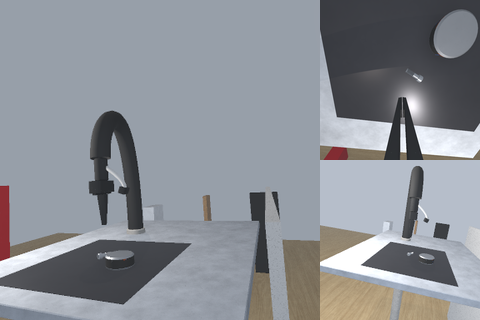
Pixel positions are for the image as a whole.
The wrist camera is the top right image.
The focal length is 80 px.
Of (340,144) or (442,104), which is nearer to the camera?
(442,104)

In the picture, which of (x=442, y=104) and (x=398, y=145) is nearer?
(x=398, y=145)

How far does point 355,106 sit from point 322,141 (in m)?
0.244

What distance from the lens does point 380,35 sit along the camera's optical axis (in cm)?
18.1

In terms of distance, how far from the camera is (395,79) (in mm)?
219

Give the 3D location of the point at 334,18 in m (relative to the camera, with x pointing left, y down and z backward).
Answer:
(0.144, -0.136, -0.170)

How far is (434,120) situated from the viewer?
27.1 cm

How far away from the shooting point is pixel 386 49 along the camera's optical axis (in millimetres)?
191

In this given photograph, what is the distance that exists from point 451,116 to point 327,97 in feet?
1.347

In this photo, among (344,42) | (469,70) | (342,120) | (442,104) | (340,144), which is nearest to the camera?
(344,42)

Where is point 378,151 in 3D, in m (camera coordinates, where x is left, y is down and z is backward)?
(0.517, 1.737, -1.867)

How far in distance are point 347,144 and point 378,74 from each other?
1.136 ft

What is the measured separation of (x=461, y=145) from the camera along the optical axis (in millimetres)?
319

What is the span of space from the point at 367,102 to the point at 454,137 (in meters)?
0.358

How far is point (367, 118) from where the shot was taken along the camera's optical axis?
26.9 cm

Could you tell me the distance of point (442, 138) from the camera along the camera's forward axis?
0.303m

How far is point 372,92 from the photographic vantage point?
0.233m
